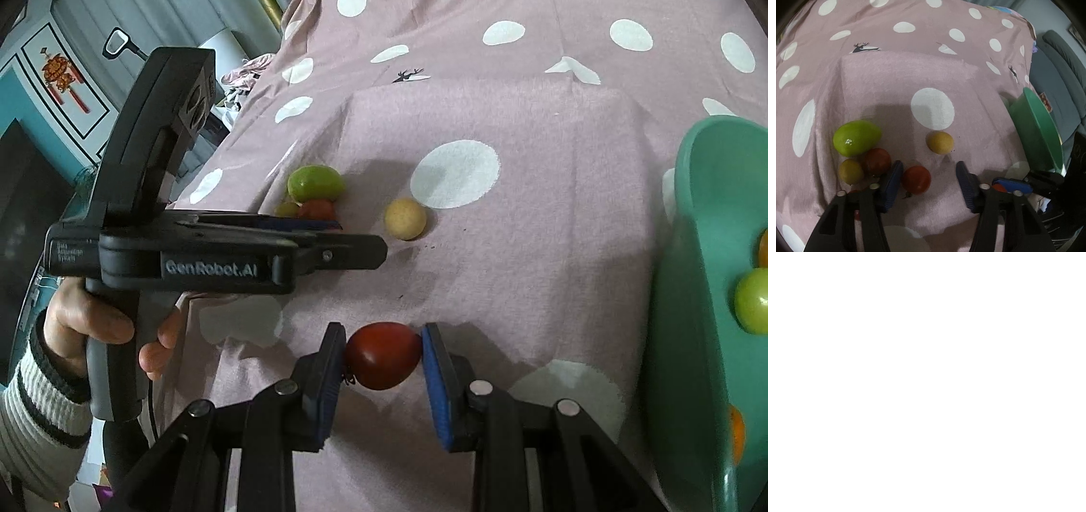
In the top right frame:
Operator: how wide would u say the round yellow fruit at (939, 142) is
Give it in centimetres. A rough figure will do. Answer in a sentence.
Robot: The true width of the round yellow fruit at (939, 142) is 3 cm.
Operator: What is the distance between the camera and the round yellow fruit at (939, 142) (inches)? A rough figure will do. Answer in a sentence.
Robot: Along the camera's viewing axis, the round yellow fruit at (939, 142) is 5 in out.
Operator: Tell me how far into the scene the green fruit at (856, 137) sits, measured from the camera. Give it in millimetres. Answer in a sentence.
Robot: The distance between the lens and the green fruit at (856, 137) is 91 mm.
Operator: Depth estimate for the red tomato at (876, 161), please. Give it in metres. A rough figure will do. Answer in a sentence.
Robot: Looking through the camera, the red tomato at (876, 161) is about 0.10 m away.
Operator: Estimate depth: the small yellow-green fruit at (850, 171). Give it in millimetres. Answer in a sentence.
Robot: The camera sees the small yellow-green fruit at (850, 171) at a depth of 85 mm.
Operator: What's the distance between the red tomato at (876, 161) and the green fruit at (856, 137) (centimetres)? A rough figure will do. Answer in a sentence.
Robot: From the red tomato at (876, 161) to the green fruit at (856, 137) it is 3 cm.
